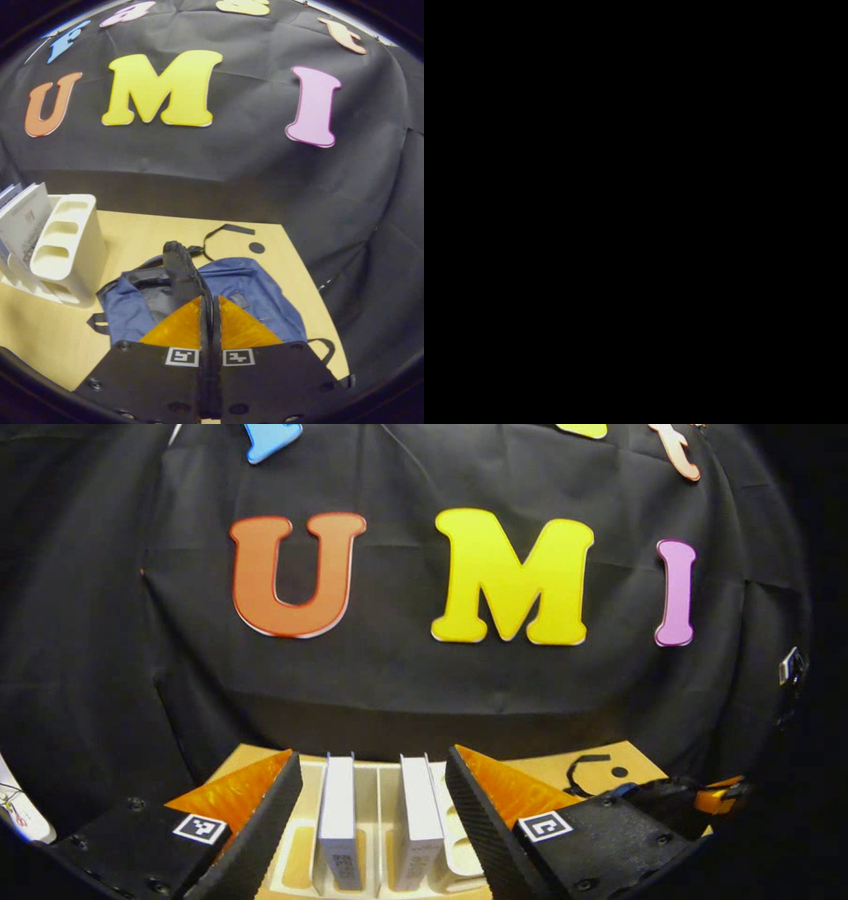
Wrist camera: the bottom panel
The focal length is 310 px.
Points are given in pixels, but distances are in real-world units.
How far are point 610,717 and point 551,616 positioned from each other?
364mm

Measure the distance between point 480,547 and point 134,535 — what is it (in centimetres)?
74.1

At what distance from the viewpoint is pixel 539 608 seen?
0.534 m

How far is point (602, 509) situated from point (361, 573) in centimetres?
53.9

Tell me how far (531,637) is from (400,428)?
1.783 ft

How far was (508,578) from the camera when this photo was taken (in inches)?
20.18

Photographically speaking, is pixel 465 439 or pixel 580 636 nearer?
pixel 465 439

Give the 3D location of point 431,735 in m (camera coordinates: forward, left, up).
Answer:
(0.608, -0.019, -0.177)

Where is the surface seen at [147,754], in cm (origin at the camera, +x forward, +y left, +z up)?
(47.0, 67.4, -30.8)

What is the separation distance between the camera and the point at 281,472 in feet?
1.398

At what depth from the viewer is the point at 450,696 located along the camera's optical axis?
1.892 feet

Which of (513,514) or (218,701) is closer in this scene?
(513,514)

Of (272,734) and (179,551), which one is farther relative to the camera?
(272,734)

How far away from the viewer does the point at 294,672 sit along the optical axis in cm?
54.0

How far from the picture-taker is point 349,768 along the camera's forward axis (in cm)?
29.0

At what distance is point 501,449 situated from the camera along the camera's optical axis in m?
0.429

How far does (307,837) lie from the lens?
0.370 meters

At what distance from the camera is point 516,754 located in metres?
0.652

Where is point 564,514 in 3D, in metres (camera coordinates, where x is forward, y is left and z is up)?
(0.477, -0.294, 0.313)

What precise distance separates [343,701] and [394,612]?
222 mm

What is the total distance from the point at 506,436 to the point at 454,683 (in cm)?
58.6
